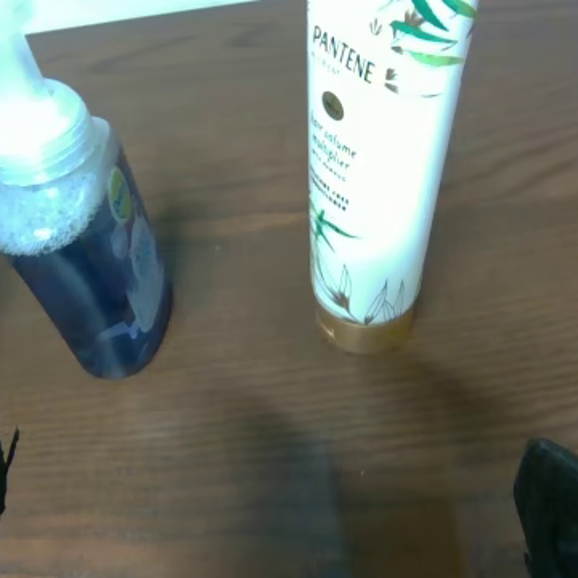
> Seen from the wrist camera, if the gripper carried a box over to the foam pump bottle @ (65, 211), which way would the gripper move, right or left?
left
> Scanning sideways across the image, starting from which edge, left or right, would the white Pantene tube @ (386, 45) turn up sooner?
right
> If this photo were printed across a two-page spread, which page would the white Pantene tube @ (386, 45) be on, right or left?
right
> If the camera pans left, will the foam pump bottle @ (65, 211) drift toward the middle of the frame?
yes
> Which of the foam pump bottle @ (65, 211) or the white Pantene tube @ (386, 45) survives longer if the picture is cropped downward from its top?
the foam pump bottle
